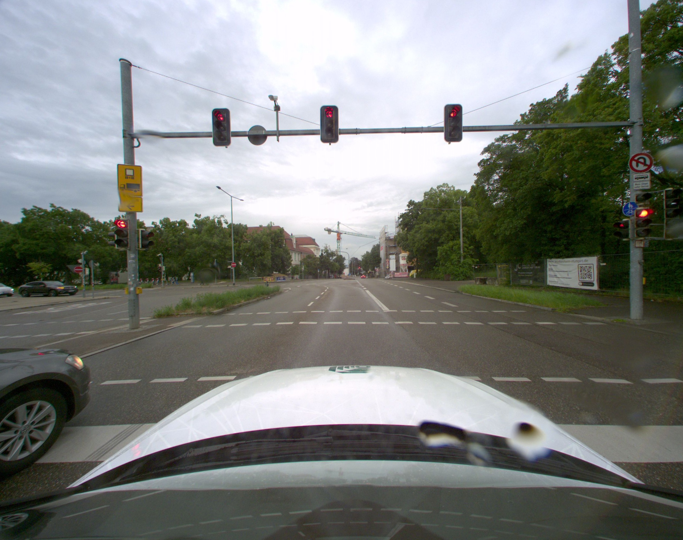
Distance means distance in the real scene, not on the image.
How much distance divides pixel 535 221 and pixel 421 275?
97.4 feet

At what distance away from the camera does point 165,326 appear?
760cm

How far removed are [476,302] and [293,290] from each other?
46.5 feet

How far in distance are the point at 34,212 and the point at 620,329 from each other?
67175 millimetres

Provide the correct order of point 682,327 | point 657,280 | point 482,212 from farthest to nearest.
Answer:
point 482,212
point 657,280
point 682,327

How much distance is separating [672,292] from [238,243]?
202 ft

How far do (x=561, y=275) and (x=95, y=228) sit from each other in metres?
64.9

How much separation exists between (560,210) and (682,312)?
365 inches

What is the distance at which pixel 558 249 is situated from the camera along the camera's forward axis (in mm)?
15613

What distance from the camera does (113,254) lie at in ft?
146

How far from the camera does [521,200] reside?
14424mm

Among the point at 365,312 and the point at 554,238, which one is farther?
the point at 554,238

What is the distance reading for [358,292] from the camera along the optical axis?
710 inches

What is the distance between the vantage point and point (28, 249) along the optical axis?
38.3m

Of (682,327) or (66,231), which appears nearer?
(682,327)

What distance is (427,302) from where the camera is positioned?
41.1ft

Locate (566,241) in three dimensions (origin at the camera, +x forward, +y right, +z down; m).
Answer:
(15.04, 12.96, -1.56)

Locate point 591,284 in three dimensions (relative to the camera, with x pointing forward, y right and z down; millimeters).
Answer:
(13758, 13224, 861)

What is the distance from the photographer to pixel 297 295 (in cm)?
1711

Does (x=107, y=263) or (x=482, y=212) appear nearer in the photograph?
(x=482, y=212)

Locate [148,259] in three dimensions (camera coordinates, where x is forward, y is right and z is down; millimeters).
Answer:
(47388, -36652, -1583)

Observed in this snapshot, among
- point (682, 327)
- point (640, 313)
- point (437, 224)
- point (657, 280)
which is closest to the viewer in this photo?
point (682, 327)

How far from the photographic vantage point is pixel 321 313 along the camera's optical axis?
916cm
